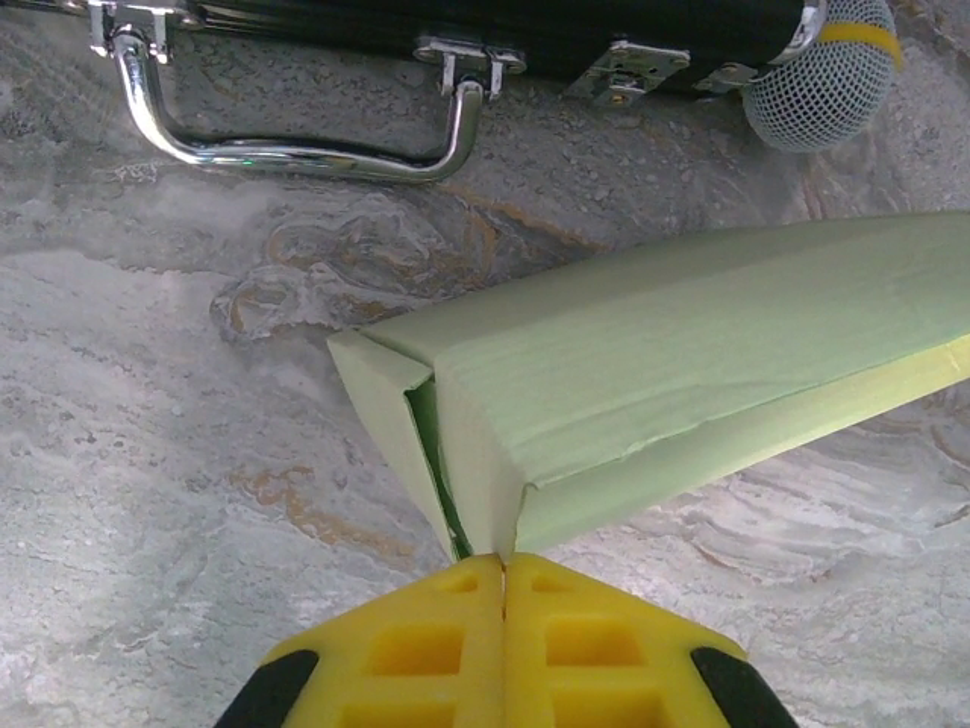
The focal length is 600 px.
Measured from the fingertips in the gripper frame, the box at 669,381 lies 0.03 m to the right, 0.03 m up and 0.01 m forward.
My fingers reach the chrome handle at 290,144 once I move 0.07 m to the left, 0.05 m up and 0.13 m forward.
